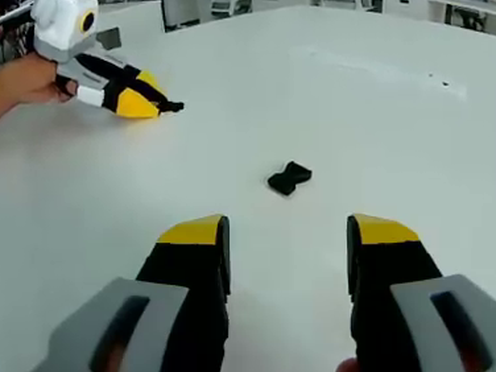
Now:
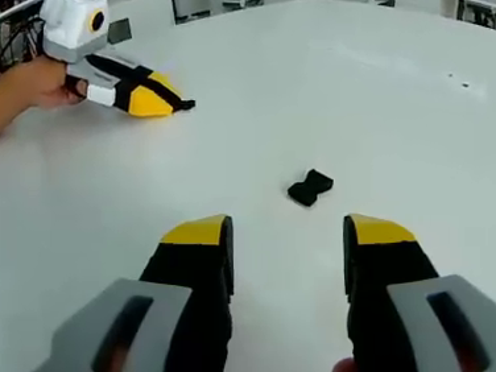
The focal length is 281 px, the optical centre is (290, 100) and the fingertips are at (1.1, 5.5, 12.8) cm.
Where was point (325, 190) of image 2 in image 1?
[304, 181]
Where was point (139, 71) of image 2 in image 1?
[127, 71]
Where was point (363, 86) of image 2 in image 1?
[347, 87]
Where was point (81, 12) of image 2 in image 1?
[72, 12]
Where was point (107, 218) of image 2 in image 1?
[97, 216]
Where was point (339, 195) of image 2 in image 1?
[318, 187]
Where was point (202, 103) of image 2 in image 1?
[189, 106]
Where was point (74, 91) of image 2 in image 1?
[64, 90]
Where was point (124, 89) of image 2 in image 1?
[112, 91]
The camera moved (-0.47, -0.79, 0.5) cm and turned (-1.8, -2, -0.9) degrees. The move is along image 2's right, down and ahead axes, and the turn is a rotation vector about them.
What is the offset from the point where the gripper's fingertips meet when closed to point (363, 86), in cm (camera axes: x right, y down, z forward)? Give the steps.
Same point in image 1: (347, 87)
Lens distortion: small
With the camera's turn undone = (347, 87) rotated by (1.8, 2, 0.9) degrees = (358, 79)
Shift in y = 79 - 86 = -7 px, too small to triangulate
Depth ≈ 33.6 cm
Right of the camera ≈ 9.0 cm
Down from the camera ≈ -1.7 cm
Offset = (right, down, depth) - fingertips = (9.0, -1.7, 33.6) - (1.1, 5.5, 12.8) = (7.9, -7.2, 20.8) cm
Between the fingers? no
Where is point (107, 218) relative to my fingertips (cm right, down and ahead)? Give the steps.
Same point in image 1: (97, 216)
Lens distortion: significant, but it mostly cancels in the depth
With the camera's turn undone = (97, 216) rotated by (1.8, 2, 0.9) degrees = (112, 200)
Shift in y = 200 - 218 = -18 px
Pixels from centre = 200 - 100 = 100 px
Depth = (focal length × move down - pixels from centre × move ahead) / shift = (281 × (-0.79) - 100 × 0.5) / (-18) = (-221.99 - 50) / (-18) = -271.99 / (-18) = 15.1 cm
Right of the camera ≈ -12.6 cm
Down from the camera ≈ 8.2 cm
Offset = (right, down, depth) - fingertips = (-12.6, 8.2, 15.1) - (1.1, 5.5, 12.8) = (-13.7, 2.7, 2.3) cm
Between the fingers? no
